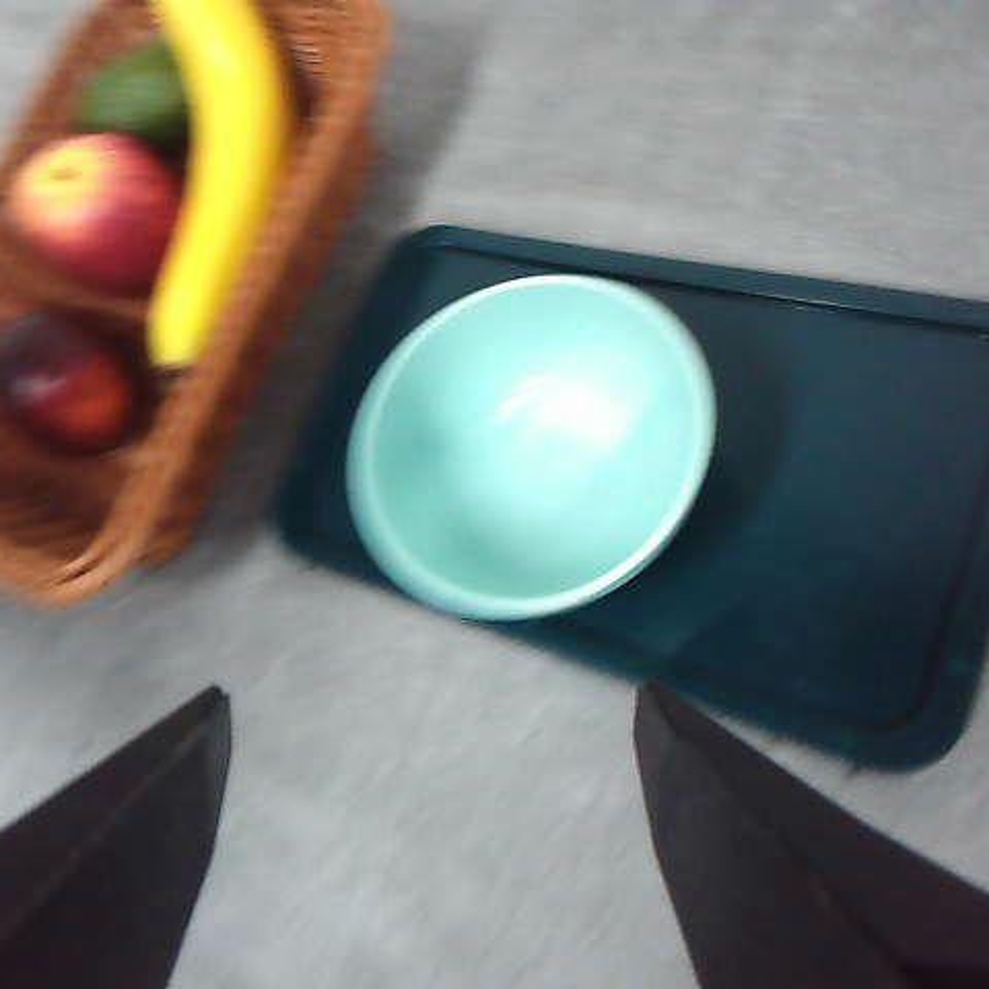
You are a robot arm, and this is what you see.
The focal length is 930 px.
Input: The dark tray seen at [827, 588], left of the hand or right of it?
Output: Right
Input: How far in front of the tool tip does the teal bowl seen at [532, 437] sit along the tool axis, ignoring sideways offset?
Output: Approximately 9.7 inches
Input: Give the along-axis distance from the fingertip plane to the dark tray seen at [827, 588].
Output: Approximately 6.8 inches
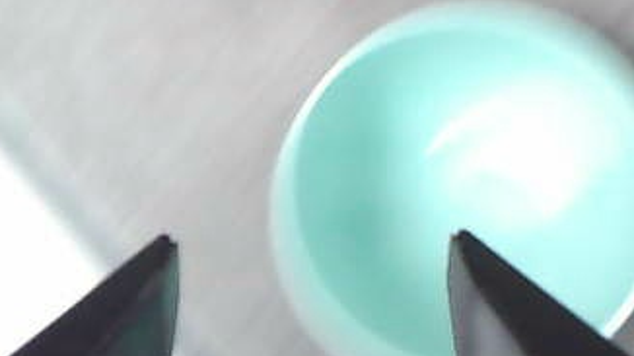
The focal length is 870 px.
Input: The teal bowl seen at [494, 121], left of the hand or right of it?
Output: Right
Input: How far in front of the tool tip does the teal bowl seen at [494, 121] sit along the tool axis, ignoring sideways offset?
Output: Approximately 7.6 inches
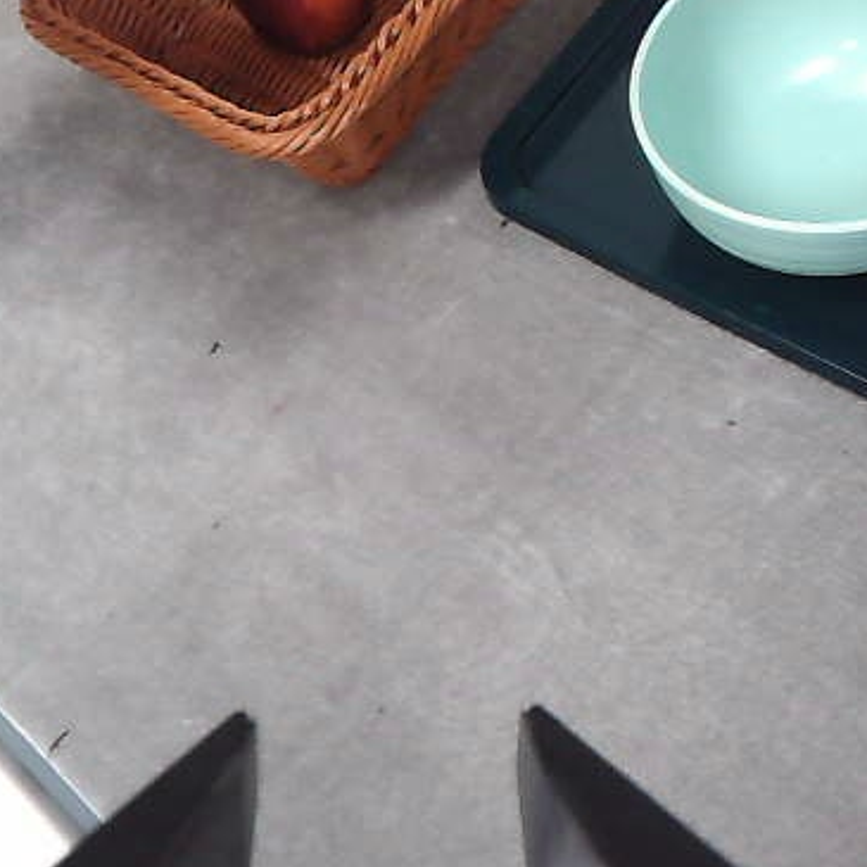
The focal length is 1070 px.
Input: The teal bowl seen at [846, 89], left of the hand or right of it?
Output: Right
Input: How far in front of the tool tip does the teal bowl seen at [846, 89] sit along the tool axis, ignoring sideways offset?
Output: Approximately 11.4 inches
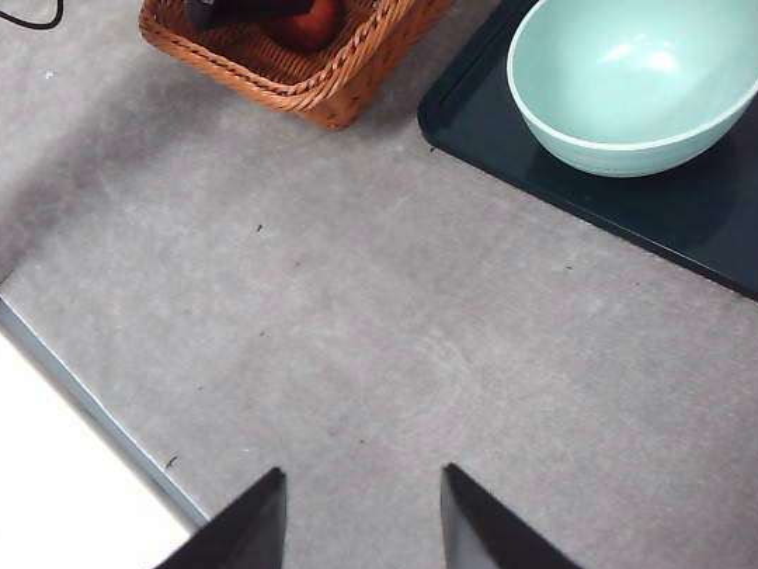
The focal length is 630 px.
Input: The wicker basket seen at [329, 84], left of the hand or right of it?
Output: Left
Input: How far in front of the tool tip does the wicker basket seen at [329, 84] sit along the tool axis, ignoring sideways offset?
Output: Approximately 11.2 inches
